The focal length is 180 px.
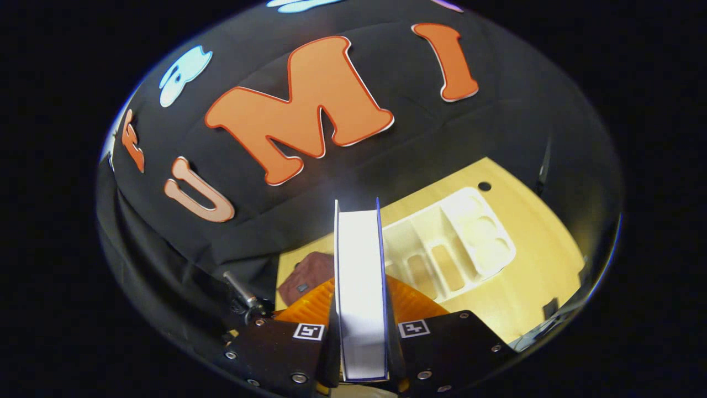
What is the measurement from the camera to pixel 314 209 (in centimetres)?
59.8

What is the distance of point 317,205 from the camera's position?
0.587 m

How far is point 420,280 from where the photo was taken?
1.465 feet

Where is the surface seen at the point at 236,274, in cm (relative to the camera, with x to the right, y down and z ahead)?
(-69.0, 47.3, 79.4)

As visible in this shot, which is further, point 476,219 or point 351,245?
point 476,219

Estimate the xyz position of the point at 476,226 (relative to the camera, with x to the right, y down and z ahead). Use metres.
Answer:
(0.289, 0.061, 0.339)

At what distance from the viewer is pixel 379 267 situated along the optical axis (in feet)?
0.379

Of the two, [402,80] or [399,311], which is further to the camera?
[402,80]

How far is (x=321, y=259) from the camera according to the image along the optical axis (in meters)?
0.607

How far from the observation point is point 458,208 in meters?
0.376

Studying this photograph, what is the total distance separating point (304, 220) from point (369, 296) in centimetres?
55.8

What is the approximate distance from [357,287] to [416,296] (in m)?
0.041

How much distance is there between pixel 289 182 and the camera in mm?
505

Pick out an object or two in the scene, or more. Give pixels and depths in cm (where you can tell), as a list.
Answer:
- bag [306,273]: 60.5 cm
- shelf [453,243]

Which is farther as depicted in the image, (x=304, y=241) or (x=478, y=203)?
(x=304, y=241)

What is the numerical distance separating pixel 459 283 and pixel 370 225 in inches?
17.57

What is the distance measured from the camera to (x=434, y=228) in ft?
1.411

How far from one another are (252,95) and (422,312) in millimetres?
527
